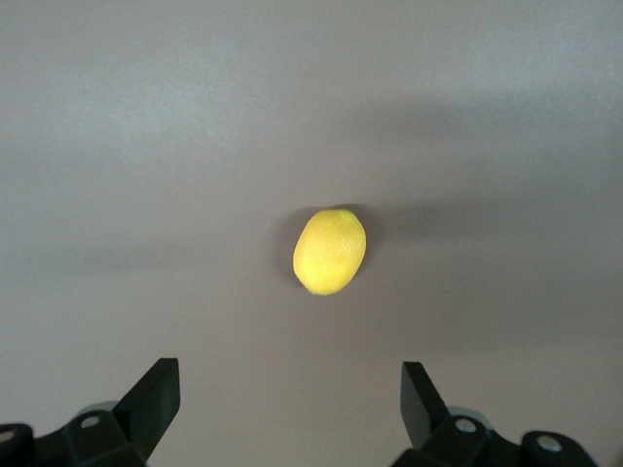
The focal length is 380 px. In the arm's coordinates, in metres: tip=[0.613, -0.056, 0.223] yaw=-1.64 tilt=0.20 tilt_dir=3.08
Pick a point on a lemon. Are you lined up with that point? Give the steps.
Lemon: pixel (329, 250)
Going straight down, the gripper lands at: (302, 251)
Gap right in the picture ≈ 0.024 m
Gap up in the picture ≈ 0.004 m
Picture right, in the arm's axes = (cos(yaw), sin(yaw)) = (cos(-1.64), sin(-1.64)) = (-0.069, -0.998)
Picture up, in the arm's axes = (-sin(yaw), cos(yaw)) = (0.998, -0.069)
Move = gap right · picture right + gap up · picture up = 0.024 · (-0.069, -0.998) + 0.004 · (0.998, -0.069) = (0.002, -0.024) m
New position = tip + move = (0.613, -0.056) + (0.002, -0.024) = (0.615, -0.080) m
Distance to move = √(0.002² + (-0.024)²) = 0.024 m
Lined up (within 0.02 m)? 0.024 ≥ 0.02, so no
